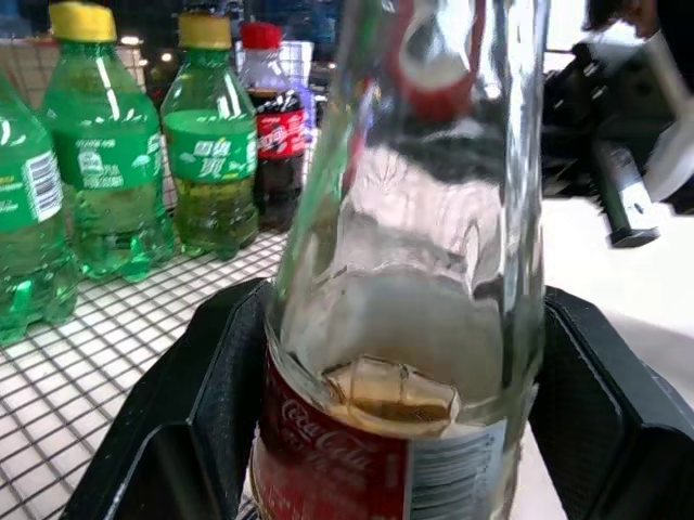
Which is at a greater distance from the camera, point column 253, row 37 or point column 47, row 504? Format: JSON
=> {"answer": "point column 253, row 37"}
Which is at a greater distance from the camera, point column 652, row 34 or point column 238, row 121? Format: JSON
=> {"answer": "point column 238, row 121"}
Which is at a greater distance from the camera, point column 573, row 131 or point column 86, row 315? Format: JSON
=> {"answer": "point column 86, row 315"}
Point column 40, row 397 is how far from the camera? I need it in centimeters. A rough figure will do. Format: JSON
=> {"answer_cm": 20}
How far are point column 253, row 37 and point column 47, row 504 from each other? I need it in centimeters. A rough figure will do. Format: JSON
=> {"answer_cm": 30}
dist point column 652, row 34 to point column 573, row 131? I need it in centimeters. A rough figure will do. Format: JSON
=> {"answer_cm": 4}
